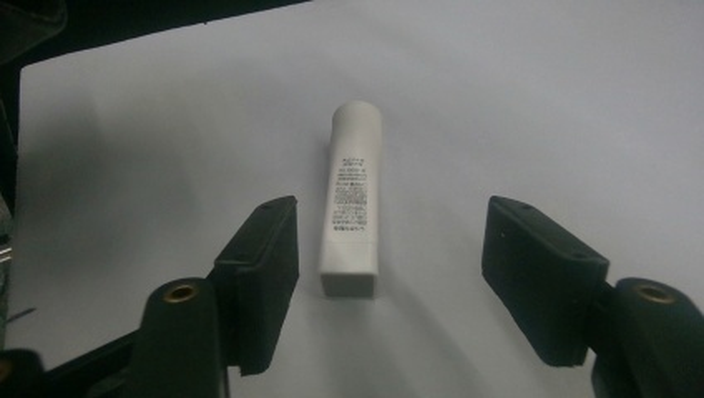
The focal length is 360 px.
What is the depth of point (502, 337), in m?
0.120
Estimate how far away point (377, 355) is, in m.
0.117
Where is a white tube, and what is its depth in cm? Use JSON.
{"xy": [351, 228], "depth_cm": 12.7}
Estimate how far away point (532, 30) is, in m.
0.271
